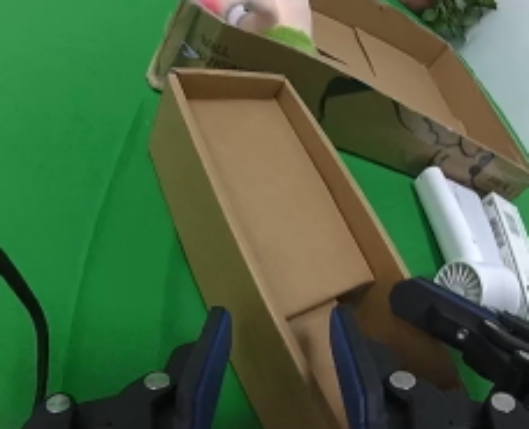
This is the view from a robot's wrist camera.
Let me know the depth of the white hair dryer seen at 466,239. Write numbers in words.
twenty-six centimetres
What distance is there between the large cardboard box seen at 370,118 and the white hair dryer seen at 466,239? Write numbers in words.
fourteen centimetres
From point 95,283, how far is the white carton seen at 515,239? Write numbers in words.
thirty-nine centimetres
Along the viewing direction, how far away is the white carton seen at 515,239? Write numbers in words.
thirty centimetres
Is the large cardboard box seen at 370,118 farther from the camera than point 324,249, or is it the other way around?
the large cardboard box seen at 370,118
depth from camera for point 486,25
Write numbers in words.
one hundred three centimetres
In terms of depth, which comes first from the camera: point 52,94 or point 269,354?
point 269,354
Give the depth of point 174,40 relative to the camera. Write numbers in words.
twenty-four centimetres
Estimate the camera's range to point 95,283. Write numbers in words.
seventeen centimetres
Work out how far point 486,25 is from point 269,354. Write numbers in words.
one hundred fifty-three centimetres
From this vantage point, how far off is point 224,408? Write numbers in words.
sixteen centimetres
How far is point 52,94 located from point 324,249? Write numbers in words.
twenty-four centimetres
